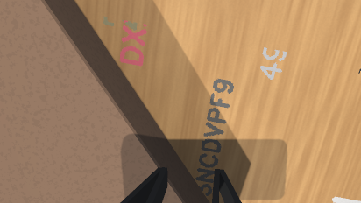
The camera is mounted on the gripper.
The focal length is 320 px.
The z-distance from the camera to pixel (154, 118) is 15.9 centimeters.
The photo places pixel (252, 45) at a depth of 14.4 centimeters.
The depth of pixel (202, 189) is 16.6 centimeters.
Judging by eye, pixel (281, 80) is 14.6 centimeters from the camera.
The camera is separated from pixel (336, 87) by 14.3 centimeters.
